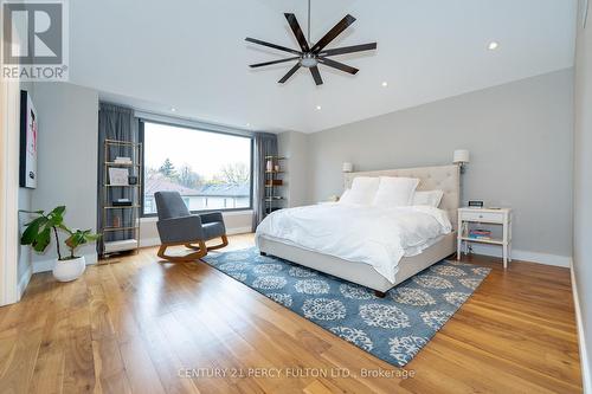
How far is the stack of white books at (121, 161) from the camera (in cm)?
367.9
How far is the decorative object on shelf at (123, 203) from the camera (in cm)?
364.1
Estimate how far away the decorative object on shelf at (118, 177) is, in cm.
365.3
